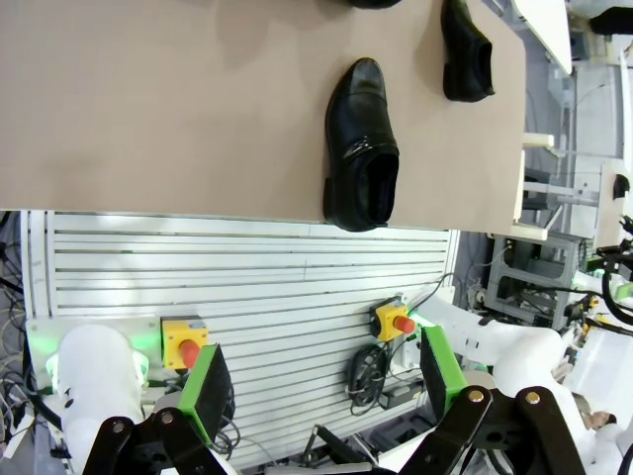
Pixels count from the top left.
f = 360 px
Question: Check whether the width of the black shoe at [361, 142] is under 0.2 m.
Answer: yes

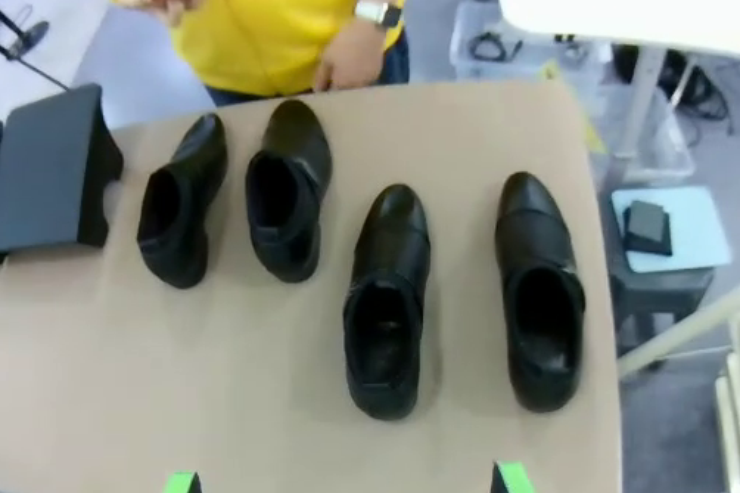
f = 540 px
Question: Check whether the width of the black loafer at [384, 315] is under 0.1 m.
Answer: yes

